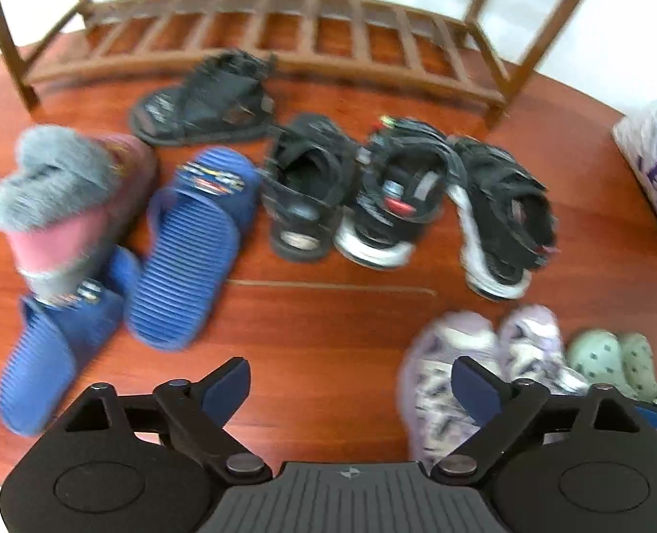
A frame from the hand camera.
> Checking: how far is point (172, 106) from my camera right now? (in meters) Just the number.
0.313
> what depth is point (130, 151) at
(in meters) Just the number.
0.272
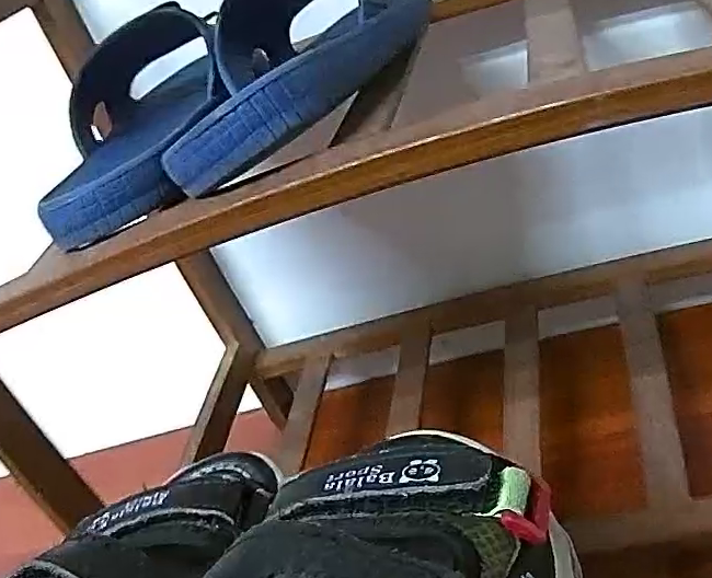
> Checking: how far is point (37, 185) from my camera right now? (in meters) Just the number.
0.555
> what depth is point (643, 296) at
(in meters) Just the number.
0.473
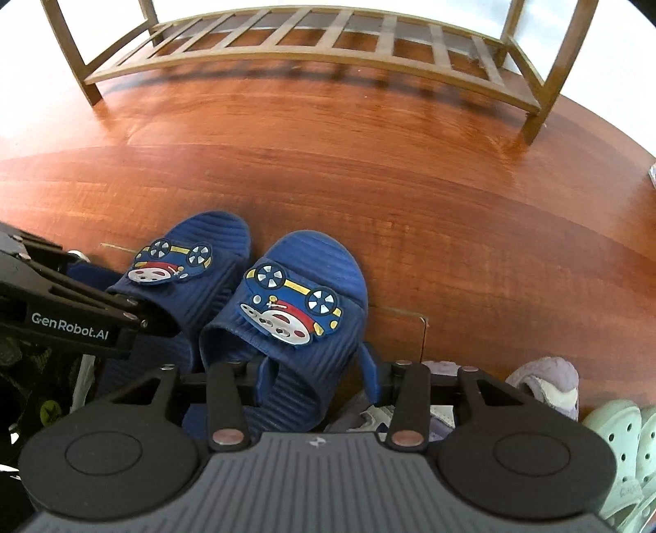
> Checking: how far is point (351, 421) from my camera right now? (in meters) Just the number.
0.144
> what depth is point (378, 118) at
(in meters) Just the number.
0.295
